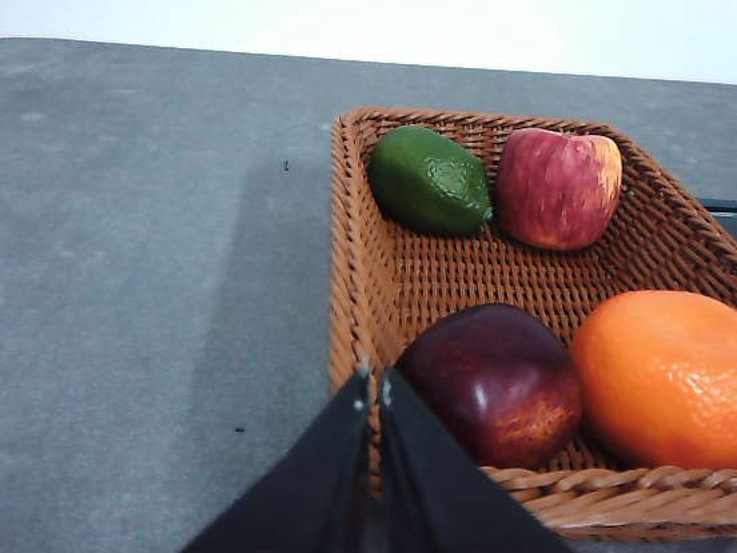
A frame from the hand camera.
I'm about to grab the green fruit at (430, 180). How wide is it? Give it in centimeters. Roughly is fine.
About 6 centimeters, judging by the image.

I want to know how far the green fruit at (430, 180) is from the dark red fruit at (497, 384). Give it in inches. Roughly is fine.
Approximately 7 inches.

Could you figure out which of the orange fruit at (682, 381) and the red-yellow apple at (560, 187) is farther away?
The red-yellow apple lies farther out.

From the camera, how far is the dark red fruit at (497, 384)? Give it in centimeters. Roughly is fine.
Maybe 20 centimeters.

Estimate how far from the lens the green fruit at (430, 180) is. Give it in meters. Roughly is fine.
Looks like 0.35 meters.

